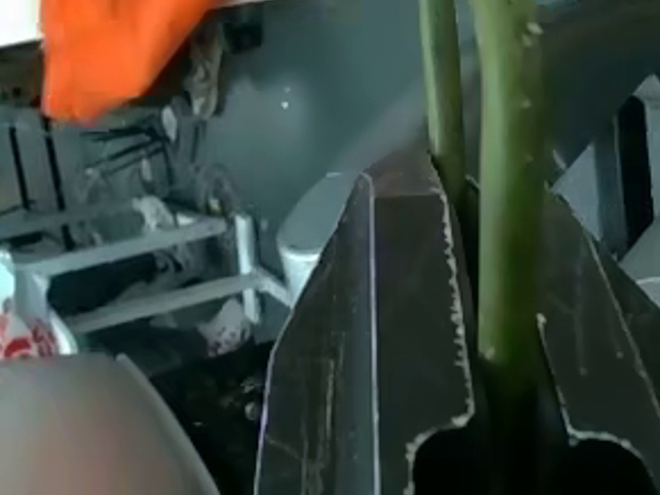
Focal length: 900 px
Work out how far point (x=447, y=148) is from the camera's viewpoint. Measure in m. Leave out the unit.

0.088

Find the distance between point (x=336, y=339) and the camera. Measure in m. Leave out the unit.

0.066

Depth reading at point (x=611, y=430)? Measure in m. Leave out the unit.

0.059

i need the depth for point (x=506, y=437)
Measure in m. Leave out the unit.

0.065

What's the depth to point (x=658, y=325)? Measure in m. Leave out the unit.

0.067

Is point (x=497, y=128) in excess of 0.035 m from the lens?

yes

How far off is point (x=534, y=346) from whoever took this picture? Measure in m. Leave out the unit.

0.065

